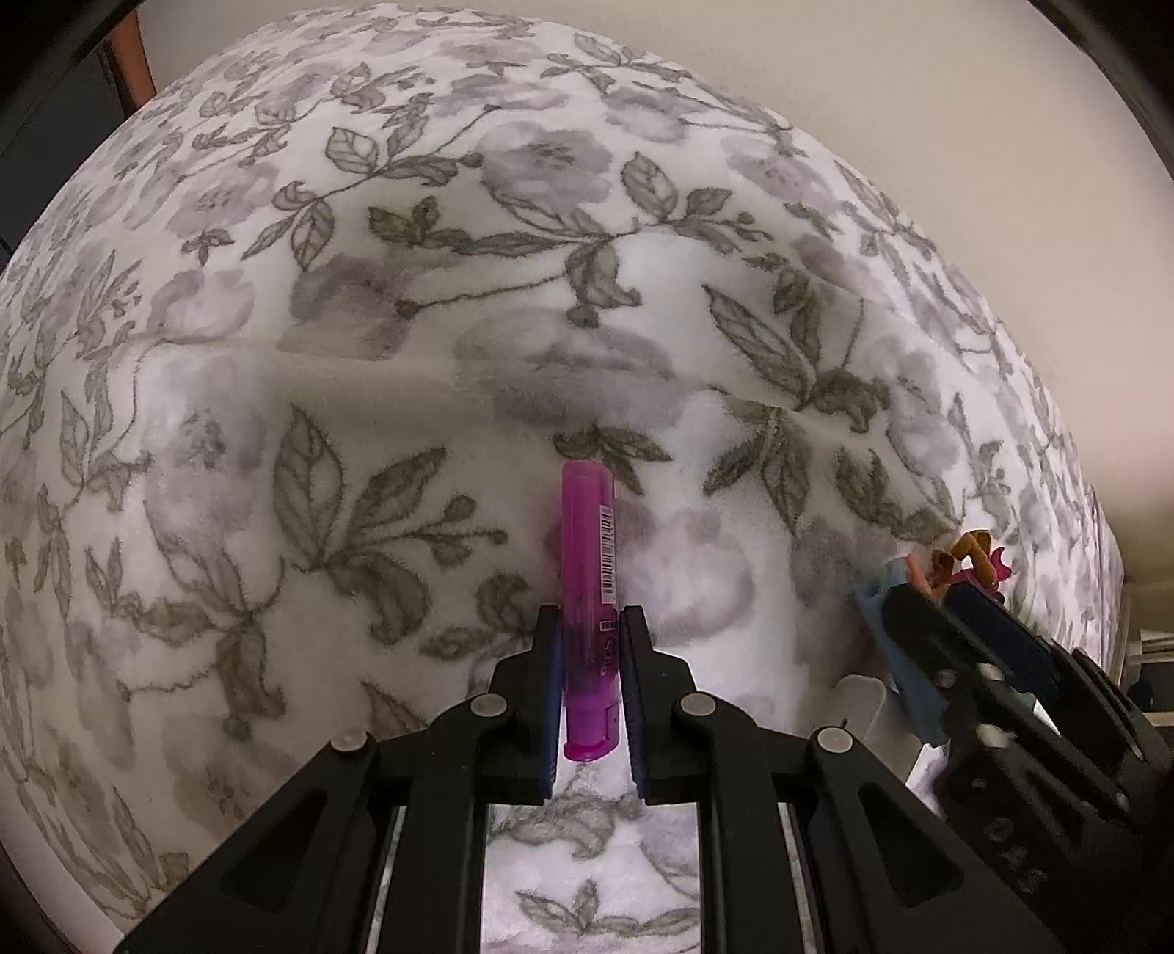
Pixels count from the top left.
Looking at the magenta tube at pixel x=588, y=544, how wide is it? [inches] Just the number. 0.6
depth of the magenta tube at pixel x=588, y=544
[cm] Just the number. 11.6
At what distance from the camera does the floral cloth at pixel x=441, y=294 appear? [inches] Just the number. 5.5
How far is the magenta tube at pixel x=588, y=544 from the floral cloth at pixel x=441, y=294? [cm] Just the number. 10.0
